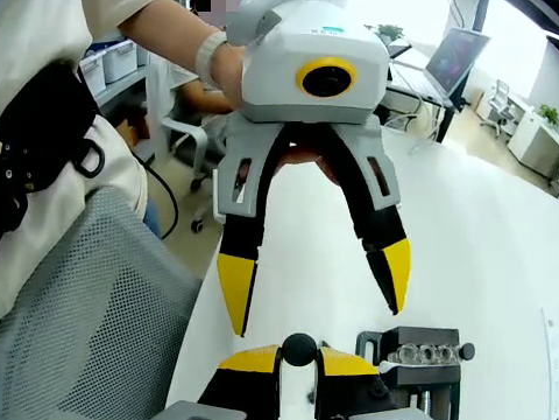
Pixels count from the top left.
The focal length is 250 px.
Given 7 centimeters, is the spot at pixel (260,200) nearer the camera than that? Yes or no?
No
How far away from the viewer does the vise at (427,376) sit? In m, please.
0.160
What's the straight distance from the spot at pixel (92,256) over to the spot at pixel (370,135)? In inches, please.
9.5
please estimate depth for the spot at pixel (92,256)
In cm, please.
17.0
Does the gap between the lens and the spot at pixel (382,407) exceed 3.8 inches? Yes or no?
No
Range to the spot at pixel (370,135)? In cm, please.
14.7
